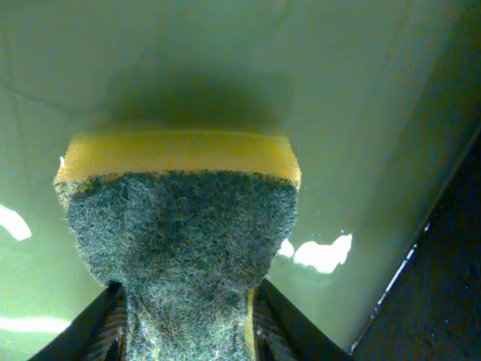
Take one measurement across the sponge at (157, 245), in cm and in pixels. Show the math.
True size ≈ 4.8 cm
Edges: (76, 245), (280, 245)
Apparent size = 280 - 76 = 204 px
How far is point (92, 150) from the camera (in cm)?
8.0
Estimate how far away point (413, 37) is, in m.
0.07
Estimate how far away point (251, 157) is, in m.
0.07
